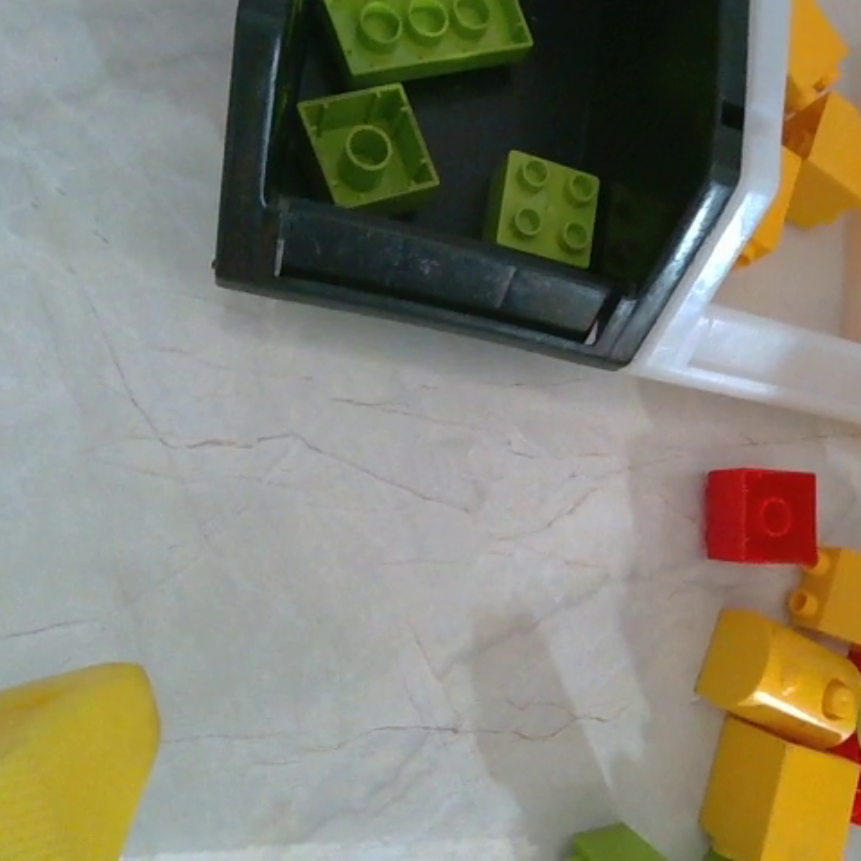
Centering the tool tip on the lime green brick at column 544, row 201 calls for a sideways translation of 0.013 metres right.
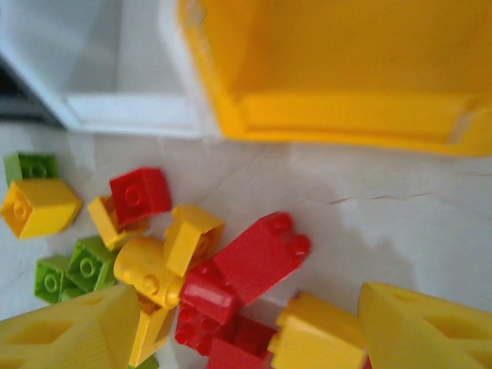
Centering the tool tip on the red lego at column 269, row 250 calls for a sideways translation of 0.012 metres right.
